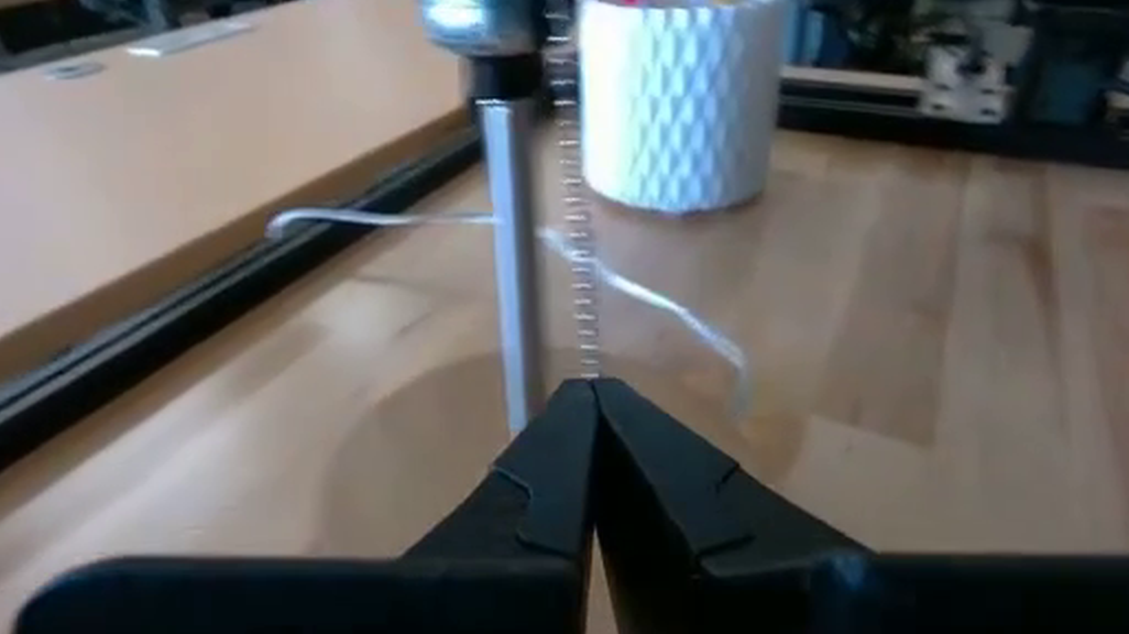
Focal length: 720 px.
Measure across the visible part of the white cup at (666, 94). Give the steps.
Real size ≈ 11.3 cm
Endpoints: (582, 94), (777, 94)
Size in pixels = 777 − 582 = 195 px
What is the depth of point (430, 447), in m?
0.280
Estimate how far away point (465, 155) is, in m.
0.523
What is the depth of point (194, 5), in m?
2.958
